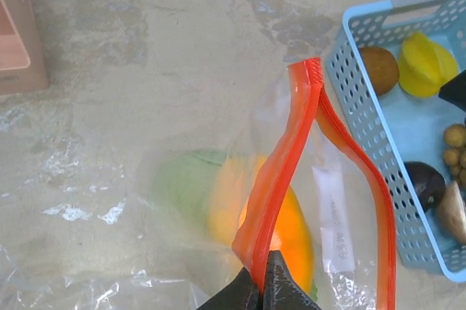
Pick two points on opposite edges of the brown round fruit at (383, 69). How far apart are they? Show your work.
True size ≈ 5.2 cm
Edges: (374, 47), (391, 89)
Size in pixels = √((391 − 374)² + (89 − 47)²) = 45 px
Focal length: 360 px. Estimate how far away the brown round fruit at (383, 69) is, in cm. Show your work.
Depth = focal length × true size ÷ size in pixels = 360 × 5.2 ÷ 45 = 41.6 cm
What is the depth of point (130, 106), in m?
0.37
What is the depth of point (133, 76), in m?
0.38
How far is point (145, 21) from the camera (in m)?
0.39
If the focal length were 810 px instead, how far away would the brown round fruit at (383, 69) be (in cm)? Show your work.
Depth = focal length × true size ÷ size in pixels = 810 × 5.2 ÷ 45 = 93.6 cm
